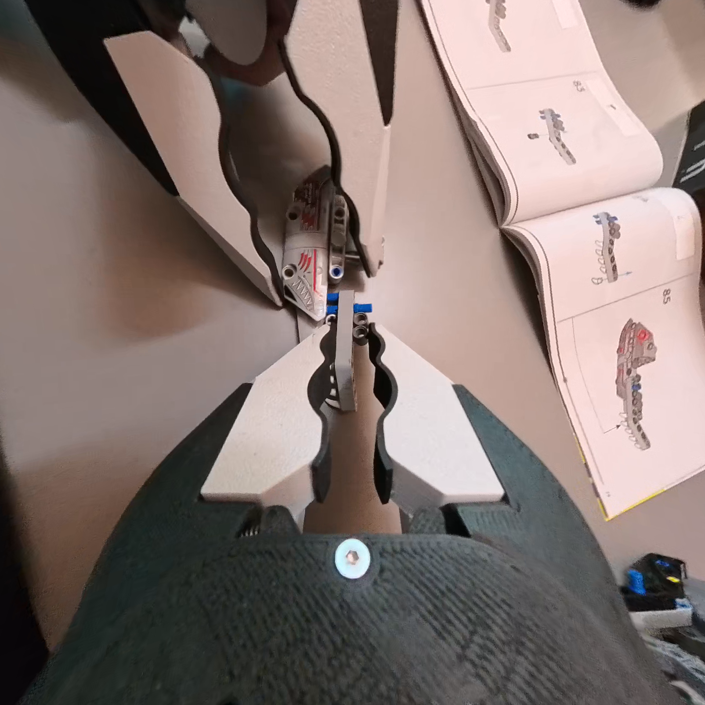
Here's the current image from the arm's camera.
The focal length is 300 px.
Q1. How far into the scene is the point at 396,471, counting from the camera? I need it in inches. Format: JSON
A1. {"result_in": 2.7}

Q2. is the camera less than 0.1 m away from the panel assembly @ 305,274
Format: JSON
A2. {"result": false}

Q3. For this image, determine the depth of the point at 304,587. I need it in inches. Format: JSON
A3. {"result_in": 1.8}

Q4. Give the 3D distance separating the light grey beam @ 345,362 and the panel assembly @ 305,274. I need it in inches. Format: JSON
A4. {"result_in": 2.0}

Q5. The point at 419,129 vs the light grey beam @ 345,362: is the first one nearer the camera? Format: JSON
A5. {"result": false}

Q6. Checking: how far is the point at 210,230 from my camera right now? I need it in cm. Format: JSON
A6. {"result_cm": 12.3}

